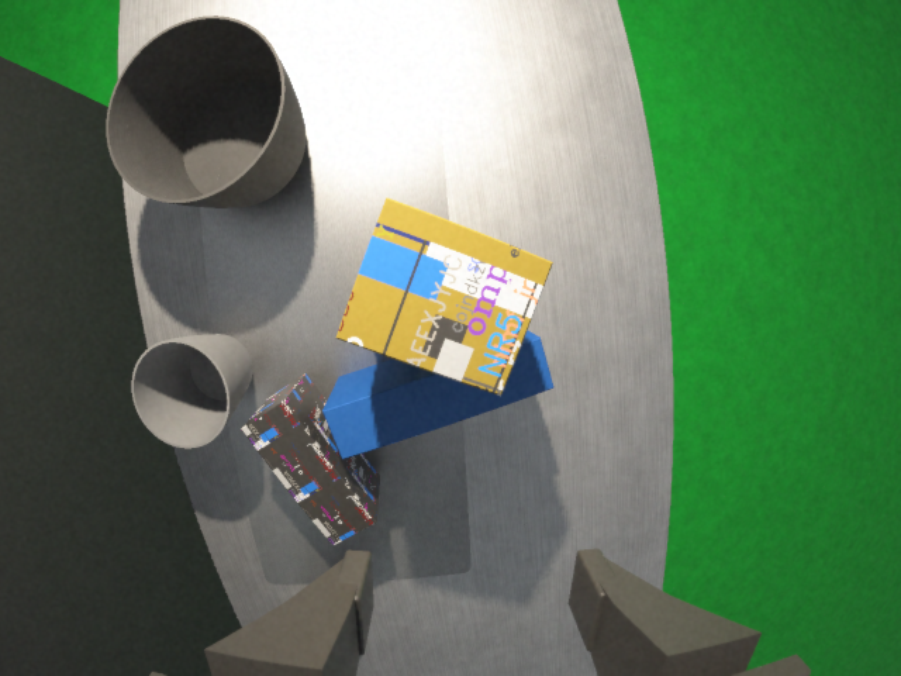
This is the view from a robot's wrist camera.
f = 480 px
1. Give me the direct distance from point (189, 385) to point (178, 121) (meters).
0.238
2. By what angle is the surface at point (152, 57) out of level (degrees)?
89
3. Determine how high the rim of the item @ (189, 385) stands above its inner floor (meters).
0.090
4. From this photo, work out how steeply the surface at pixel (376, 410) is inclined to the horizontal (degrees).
0
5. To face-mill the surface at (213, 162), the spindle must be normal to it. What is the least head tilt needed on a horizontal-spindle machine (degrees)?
90
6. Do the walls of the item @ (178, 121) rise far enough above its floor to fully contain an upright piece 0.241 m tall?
No.
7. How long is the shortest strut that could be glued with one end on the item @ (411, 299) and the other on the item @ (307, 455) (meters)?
0.086
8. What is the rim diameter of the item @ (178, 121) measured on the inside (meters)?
0.131
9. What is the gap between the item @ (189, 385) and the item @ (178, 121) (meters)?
0.096
